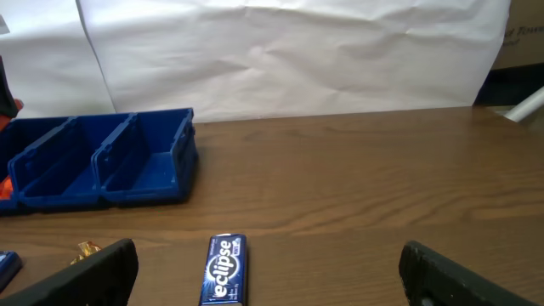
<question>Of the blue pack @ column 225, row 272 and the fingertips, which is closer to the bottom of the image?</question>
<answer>the blue pack @ column 225, row 272</answer>
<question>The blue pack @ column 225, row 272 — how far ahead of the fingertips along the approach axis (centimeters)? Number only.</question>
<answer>10.1</answer>
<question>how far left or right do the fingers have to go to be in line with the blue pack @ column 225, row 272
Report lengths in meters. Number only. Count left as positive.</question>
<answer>0.043</answer>
